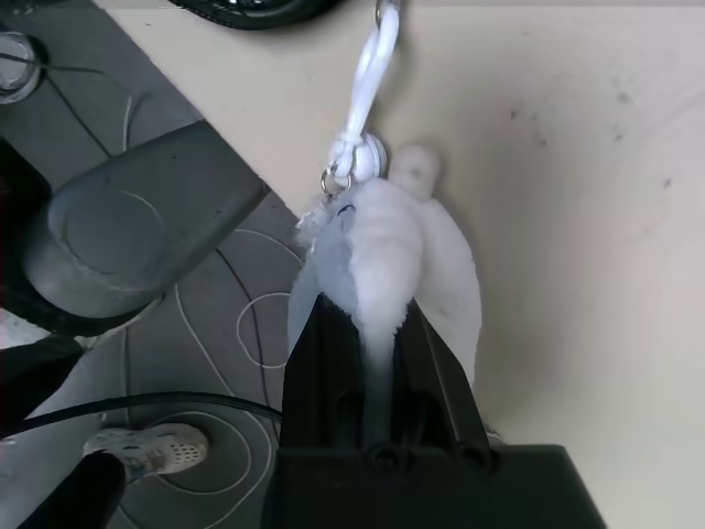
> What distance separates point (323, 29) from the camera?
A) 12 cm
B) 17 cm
B
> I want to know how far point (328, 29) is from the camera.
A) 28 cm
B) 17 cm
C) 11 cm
B
